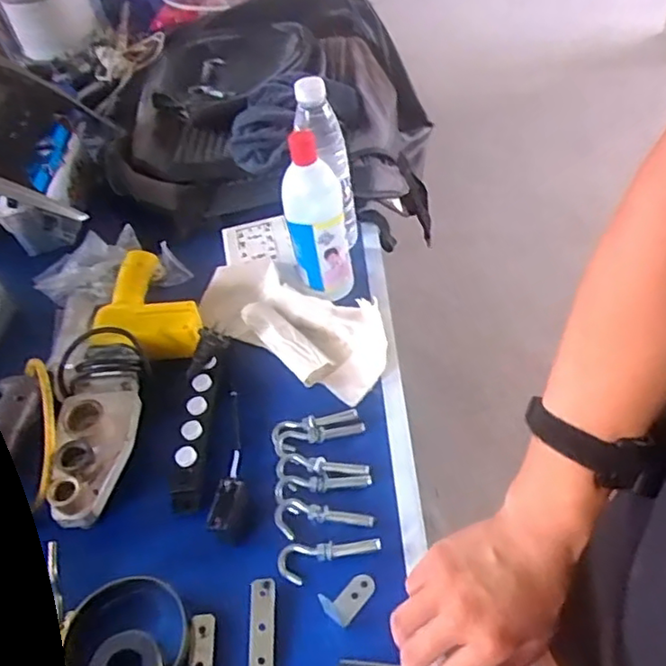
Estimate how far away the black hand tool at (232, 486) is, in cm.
59.5
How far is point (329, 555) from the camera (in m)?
0.532
